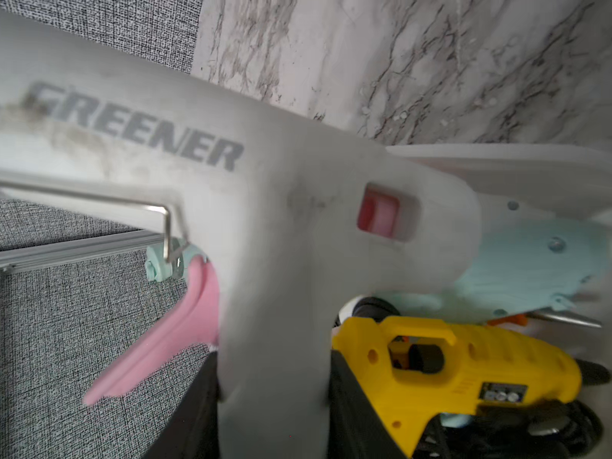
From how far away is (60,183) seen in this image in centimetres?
4.9

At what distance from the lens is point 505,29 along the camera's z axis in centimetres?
15.9

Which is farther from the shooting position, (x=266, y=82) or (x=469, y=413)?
(x=266, y=82)

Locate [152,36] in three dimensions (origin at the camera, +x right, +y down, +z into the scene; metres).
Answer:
(-0.256, -0.300, 0.390)

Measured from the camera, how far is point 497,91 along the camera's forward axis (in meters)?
0.17

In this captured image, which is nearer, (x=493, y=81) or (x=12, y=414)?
(x=493, y=81)

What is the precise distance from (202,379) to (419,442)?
119 mm

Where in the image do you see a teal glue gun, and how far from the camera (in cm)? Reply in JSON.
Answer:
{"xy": [527, 270], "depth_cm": 12.9}

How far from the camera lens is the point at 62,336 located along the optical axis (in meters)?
0.49

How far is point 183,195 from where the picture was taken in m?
0.06

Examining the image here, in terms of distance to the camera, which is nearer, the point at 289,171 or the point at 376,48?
the point at 289,171

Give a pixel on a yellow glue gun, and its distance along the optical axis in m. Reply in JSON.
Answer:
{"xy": [472, 366], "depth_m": 0.118}

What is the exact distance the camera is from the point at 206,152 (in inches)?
2.22

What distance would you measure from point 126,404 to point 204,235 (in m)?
0.65

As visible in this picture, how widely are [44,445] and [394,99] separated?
73.6 cm

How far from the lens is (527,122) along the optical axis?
160mm

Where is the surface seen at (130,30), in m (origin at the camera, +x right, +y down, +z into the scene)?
(-0.281, -0.297, 0.370)

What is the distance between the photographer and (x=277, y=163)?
0.06 metres

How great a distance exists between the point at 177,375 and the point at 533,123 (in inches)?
27.20
